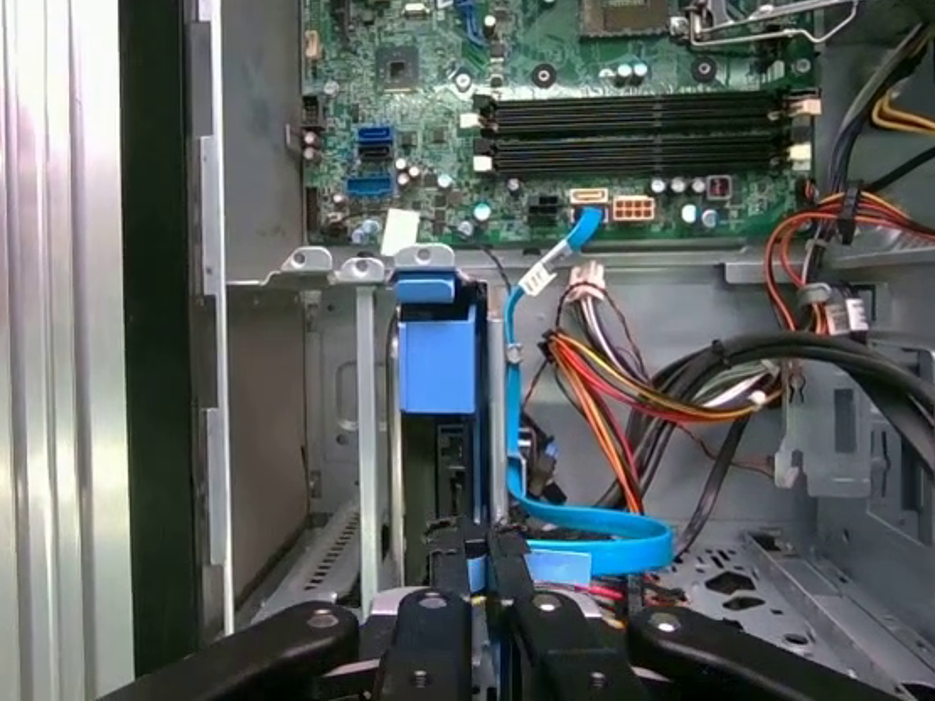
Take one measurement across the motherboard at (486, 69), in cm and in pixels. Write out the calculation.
Real size ~ 24.5 cm
Opposite edges: (304, 69), (814, 69)
Apparent size = 814 - 304 = 510 px
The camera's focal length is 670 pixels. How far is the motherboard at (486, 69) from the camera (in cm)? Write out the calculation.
Distance = focal length * real size / apparent size = 670 * 24.5 / 510 = 32.2 cm
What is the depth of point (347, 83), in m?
0.335
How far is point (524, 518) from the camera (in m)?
0.239
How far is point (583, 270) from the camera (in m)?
0.326
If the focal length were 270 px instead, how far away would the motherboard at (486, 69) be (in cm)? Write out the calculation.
Distance = focal length * real size / apparent size = 270 * 24.5 / 510 = 13.0 cm
